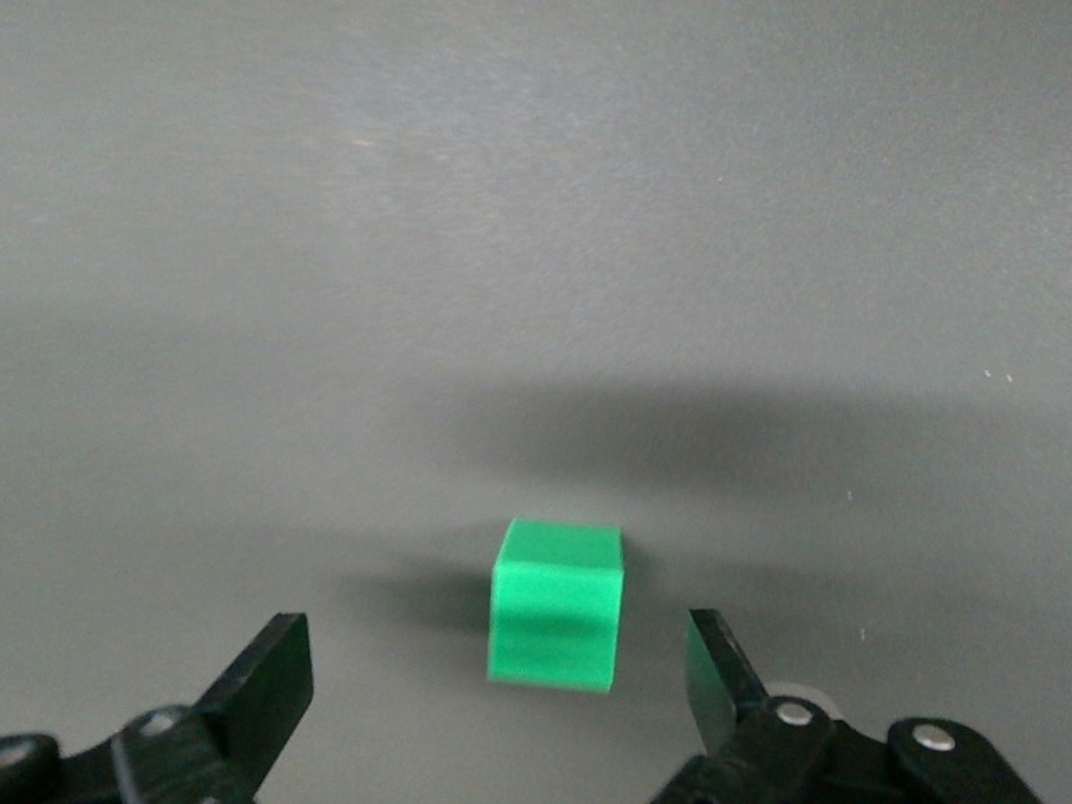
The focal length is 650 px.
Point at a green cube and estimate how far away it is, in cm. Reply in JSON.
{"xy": [560, 573], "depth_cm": 17.2}
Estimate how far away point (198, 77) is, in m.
0.19
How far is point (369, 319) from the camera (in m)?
0.20
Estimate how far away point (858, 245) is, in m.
0.18
